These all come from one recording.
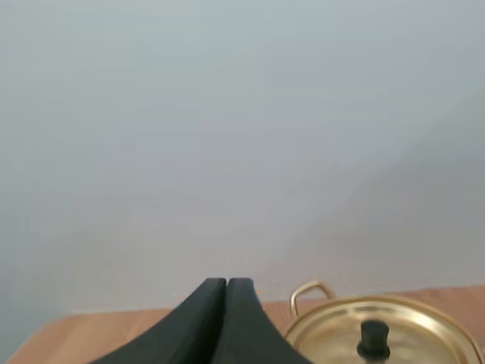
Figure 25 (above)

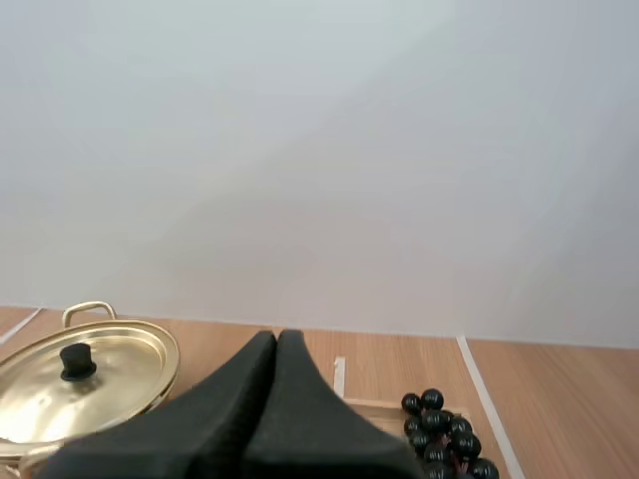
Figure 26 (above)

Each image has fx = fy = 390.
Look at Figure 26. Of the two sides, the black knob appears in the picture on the left.
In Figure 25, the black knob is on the right.
